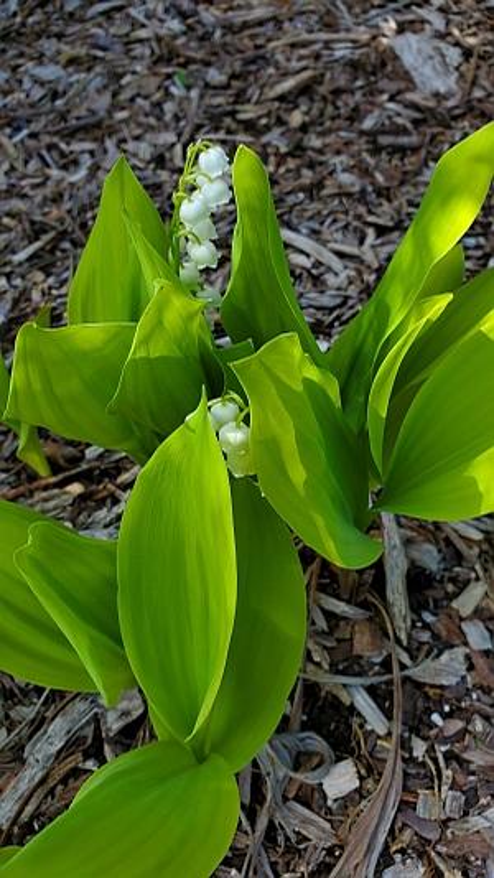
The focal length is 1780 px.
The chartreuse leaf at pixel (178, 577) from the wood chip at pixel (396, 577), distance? 19.3 centimetres
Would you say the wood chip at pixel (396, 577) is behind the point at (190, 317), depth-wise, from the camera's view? yes
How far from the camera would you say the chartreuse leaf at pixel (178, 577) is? 73.9 centimetres
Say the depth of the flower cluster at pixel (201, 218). 79.2 centimetres
